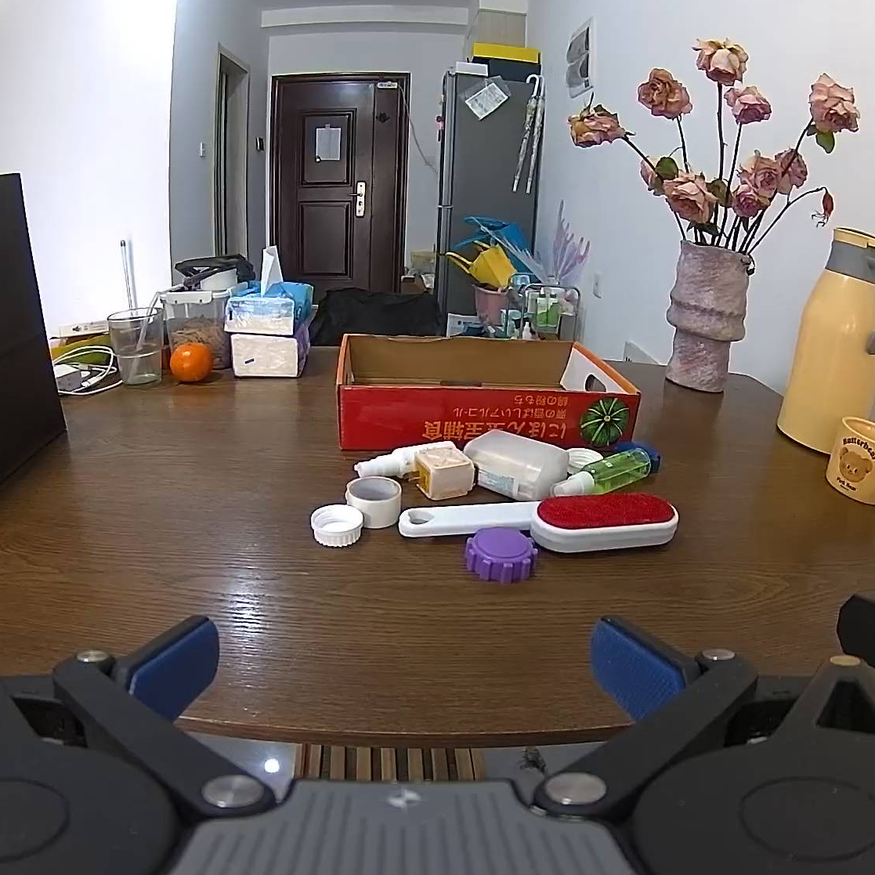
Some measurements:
Between the yellow thermos @ (837,338) and the purple cap @ (500,554), the greater distance from the camera belongs to the yellow thermos.
Going straight from the white cap @ (336,524) to the green spray bottle @ (614,471) covers 269 mm.
The purple cap @ (500,554) is approximately 53 mm in width.
From the camera's viewpoint, the closer of the beige cube @ (446,473) and the open red cardboard box @ (473,416) is the beige cube.
As the crow flies, the orange @ (191,361) to the open red cardboard box @ (473,416) is 433 mm.
